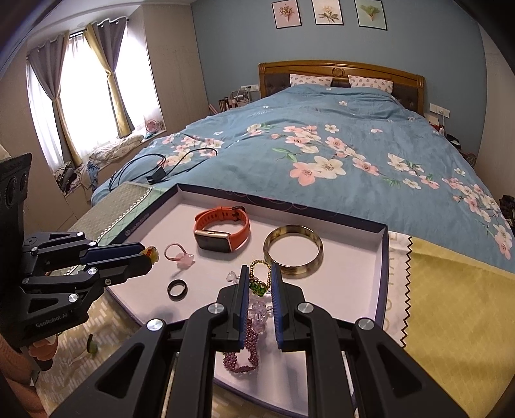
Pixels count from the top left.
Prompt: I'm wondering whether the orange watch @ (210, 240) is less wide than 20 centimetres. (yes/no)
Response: yes

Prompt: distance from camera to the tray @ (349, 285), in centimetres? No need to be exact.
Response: 17

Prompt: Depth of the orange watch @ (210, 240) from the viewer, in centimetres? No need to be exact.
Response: 21

